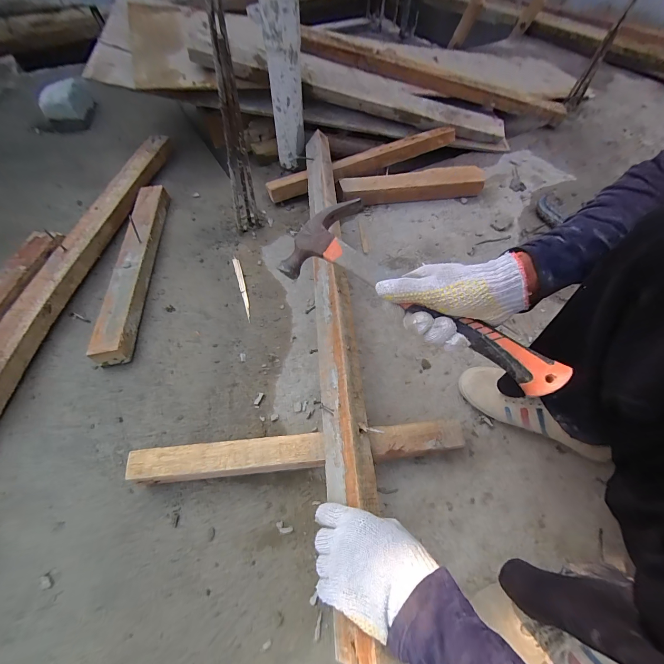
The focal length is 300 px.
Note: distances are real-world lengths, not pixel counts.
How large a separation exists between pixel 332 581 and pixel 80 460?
43.1cm

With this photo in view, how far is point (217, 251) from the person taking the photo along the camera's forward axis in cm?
70.7

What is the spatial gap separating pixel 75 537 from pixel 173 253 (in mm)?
548

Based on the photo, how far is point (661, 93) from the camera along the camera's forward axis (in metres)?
1.127

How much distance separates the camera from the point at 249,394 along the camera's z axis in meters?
0.527

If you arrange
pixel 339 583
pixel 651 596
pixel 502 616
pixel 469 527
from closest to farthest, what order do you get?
pixel 651 596, pixel 339 583, pixel 502 616, pixel 469 527

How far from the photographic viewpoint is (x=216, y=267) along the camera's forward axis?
685 millimetres

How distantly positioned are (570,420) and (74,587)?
2.320 feet

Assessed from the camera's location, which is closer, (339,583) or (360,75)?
(339,583)

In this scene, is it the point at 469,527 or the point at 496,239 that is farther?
the point at 496,239

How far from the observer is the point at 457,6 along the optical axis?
70.30 inches

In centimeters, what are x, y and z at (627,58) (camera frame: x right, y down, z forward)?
(117.0, -108.2, 118.7)

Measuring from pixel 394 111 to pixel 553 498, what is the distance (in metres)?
0.948

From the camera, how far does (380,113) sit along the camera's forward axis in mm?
825

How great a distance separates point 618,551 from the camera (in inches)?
16.66

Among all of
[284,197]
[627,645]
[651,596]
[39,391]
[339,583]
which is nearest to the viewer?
[627,645]

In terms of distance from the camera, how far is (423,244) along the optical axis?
0.723 metres

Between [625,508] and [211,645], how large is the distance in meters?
0.500

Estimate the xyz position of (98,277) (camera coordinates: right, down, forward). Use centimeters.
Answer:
(-51.9, -12.0, 66.9)

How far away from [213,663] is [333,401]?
0.334 metres

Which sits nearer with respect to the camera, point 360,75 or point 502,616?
point 502,616

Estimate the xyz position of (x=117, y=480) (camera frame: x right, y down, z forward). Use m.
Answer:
(-0.325, 0.225, 0.455)

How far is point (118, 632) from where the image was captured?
1.200ft
